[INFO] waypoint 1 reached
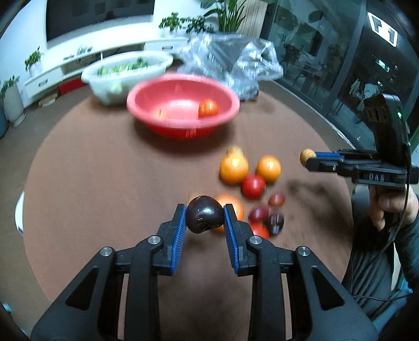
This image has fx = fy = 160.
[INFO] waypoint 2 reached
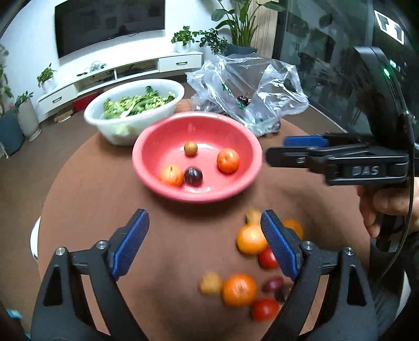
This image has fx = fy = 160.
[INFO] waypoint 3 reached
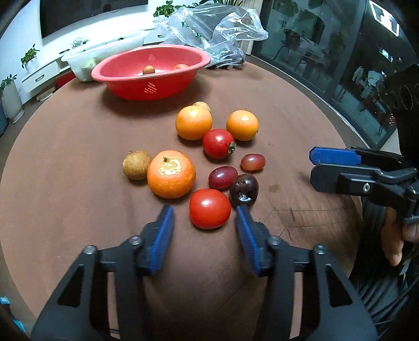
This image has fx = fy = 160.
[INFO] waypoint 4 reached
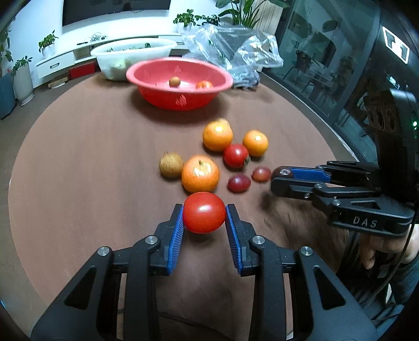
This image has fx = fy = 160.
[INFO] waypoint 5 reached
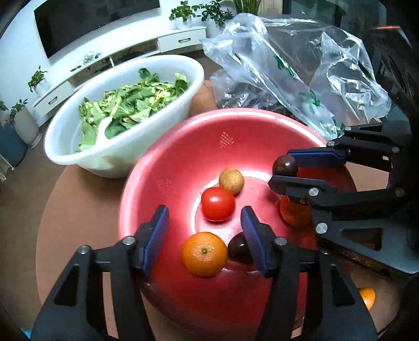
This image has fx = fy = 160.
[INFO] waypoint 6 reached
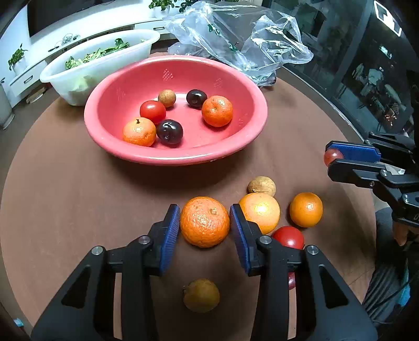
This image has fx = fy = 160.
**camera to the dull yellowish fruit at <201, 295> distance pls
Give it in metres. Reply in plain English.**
It's 0.088 metres away.

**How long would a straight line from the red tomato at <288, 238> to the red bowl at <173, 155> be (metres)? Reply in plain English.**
~0.114 metres

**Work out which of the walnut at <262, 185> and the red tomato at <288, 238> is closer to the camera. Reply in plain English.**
It's the red tomato.

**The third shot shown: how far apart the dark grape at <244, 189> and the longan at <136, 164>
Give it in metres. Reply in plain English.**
Straight line: 0.091 metres.

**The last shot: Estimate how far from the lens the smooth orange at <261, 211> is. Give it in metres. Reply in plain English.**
The camera is 0.117 metres from the smooth orange at <261, 211>.

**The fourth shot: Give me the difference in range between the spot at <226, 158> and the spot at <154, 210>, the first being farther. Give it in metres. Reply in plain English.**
0.043 metres, approximately.

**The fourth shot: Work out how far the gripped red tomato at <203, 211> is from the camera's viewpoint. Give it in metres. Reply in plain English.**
0.106 metres, roughly.

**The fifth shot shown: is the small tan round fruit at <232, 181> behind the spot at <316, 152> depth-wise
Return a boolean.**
True

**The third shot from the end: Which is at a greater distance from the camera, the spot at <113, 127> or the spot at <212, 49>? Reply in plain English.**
That's the spot at <212, 49>.

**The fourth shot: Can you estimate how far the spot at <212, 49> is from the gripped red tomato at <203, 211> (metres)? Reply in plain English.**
It comes to 0.363 metres.

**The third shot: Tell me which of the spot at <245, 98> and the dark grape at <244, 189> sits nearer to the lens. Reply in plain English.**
The nearer one is the dark grape at <244, 189>.

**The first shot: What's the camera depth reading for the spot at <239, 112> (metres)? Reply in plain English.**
Close to 0.352 metres.

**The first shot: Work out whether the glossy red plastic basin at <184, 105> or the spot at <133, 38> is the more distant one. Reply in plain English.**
The spot at <133, 38> is farther.

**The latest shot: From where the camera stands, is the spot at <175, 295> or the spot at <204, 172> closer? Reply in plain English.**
The spot at <175, 295>, it seems.

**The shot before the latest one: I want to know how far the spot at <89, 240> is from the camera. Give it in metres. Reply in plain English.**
0.143 metres or so.

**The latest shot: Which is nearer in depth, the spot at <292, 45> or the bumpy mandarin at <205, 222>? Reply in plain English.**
That's the bumpy mandarin at <205, 222>.

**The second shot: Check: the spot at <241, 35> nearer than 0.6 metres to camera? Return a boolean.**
False

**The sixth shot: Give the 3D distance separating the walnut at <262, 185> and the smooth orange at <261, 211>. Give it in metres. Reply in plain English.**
Straight line: 0.032 metres.

